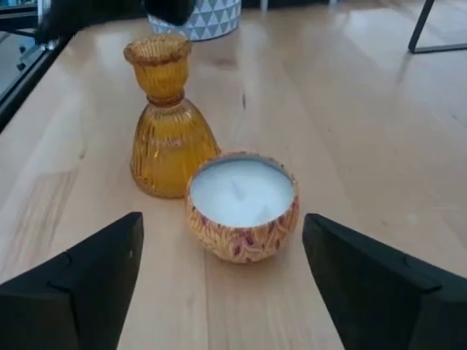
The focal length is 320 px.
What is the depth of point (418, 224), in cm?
18.3
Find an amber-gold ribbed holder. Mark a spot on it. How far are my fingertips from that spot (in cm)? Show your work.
Where the fingertips would meet: pixel (228, 228), depth ≈ 10.9 cm
Amber-gold ribbed holder: pixel (175, 145), depth ≈ 20.2 cm
Ahead = object depth - fingertip depth = 20.2 - 10.9 = 9.3 cm
Right of the fingertips ≈ -2.5 cm
Down from the fingertips ≈ -3.7 cm
Total distance = sqrt(ahead^2 + right^2 + down^2) = sqrt(9.3^2 + (-2.5)^2 + (-3.7)^2) = 10.3 cm
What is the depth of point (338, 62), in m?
0.337
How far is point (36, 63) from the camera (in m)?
0.400
